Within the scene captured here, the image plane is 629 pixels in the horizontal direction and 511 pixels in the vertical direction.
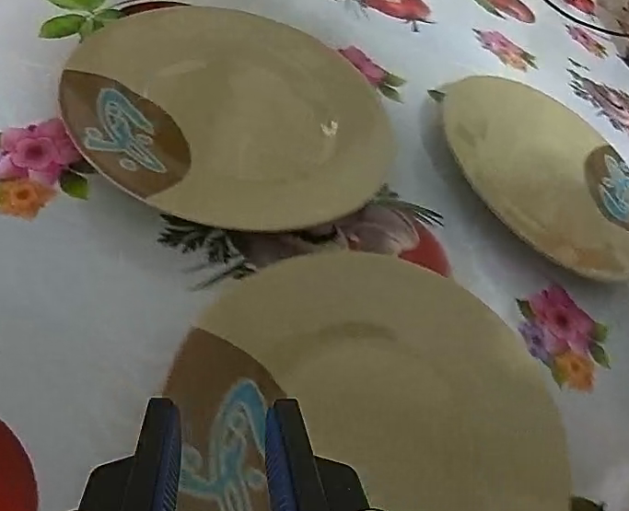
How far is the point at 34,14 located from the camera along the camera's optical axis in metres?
0.27

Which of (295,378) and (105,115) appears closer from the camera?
(295,378)

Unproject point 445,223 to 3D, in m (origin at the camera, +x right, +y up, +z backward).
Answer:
(0.061, 0.015, -0.261)

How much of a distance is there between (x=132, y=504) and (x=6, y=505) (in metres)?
0.09

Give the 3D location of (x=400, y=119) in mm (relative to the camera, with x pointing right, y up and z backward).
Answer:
(47, 73, -298)

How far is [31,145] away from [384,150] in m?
0.15

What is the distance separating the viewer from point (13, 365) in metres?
0.16

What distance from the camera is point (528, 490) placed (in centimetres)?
18.4

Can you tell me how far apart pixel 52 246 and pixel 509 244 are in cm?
20.6

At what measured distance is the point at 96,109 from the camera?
21.2 cm

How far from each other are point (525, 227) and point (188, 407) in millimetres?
179

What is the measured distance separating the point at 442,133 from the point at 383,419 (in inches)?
6.86

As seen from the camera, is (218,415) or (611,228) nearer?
(218,415)

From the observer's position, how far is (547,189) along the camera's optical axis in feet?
0.98

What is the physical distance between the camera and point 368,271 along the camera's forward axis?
0.696ft

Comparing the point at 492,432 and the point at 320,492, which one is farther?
the point at 492,432

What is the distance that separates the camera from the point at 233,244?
216 millimetres

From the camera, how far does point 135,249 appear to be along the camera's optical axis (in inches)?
7.89

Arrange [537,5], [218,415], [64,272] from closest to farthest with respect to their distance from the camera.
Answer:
[218,415] < [64,272] < [537,5]

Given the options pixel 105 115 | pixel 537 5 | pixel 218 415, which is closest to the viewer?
pixel 218 415

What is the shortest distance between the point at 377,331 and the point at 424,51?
0.23 m

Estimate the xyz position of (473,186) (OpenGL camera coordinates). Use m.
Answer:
(0.075, 0.032, -0.256)

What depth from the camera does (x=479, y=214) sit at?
0.27 meters
